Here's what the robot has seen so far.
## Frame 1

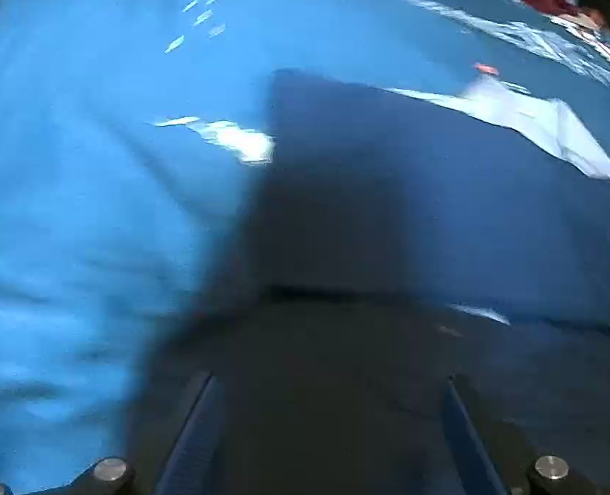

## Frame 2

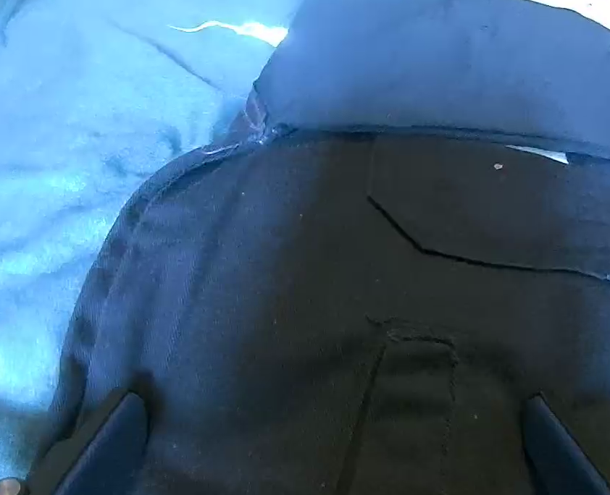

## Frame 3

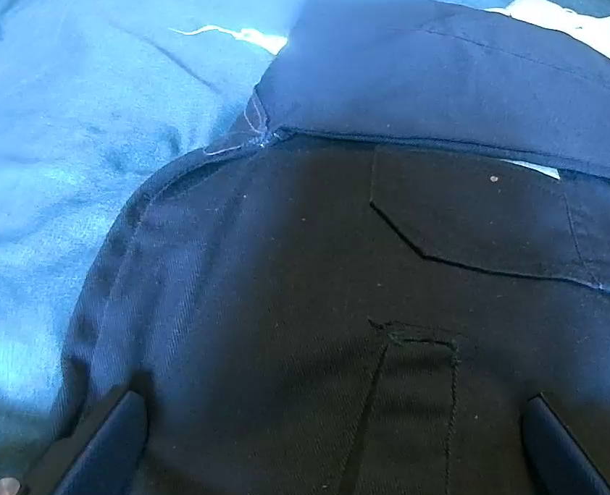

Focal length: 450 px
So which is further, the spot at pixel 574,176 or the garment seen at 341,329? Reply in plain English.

The spot at pixel 574,176 sits farther back.

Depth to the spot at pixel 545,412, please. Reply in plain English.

3.3 inches.

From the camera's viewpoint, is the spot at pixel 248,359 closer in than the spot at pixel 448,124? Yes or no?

yes

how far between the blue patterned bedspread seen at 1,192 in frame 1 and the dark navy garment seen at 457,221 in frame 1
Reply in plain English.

Best guess: 10.3 inches.

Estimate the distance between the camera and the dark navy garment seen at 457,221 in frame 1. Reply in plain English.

That's 9.9 inches.

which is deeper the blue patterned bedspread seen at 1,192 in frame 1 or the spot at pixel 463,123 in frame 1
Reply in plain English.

The spot at pixel 463,123 in frame 1, it's more distant.

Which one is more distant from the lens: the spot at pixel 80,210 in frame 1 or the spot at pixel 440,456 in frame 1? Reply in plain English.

Probably the spot at pixel 80,210 in frame 1.

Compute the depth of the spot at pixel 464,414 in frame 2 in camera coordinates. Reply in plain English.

Its depth is about 3.8 inches.

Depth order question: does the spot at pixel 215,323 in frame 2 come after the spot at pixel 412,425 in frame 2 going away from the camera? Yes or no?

yes

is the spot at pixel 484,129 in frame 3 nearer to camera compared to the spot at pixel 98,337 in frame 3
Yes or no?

no

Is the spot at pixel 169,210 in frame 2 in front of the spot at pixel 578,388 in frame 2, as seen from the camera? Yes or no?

no

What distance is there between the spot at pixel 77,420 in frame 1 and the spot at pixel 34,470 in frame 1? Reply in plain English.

That's roughly 1.0 inches.

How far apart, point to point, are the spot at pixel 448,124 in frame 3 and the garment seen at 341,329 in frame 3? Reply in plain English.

It's about 4.4 inches.

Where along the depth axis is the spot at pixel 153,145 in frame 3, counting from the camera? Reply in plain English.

That's 7.0 inches.

